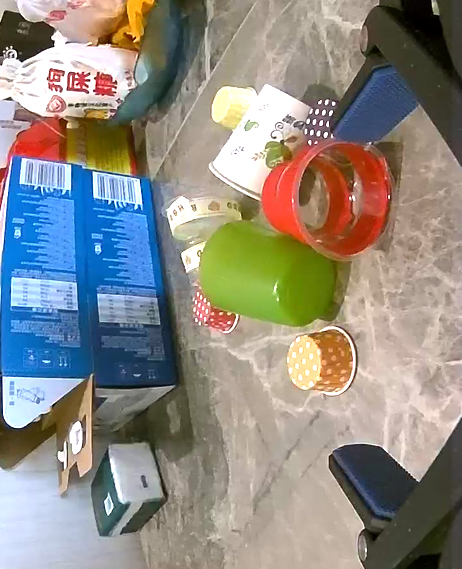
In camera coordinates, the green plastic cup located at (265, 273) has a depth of 12.5 inches.
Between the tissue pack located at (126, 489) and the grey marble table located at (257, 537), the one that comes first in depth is the grey marble table.
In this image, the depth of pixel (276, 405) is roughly 15.3 inches.
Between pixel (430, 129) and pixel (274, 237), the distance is 5.1 inches.
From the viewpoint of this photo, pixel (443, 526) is 2.6 inches away.
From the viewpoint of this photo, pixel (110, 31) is 24.5 inches away.
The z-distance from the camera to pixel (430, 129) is 10.7 inches.
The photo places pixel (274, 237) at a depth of 13.2 inches.
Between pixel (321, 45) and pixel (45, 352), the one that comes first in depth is pixel (321, 45).
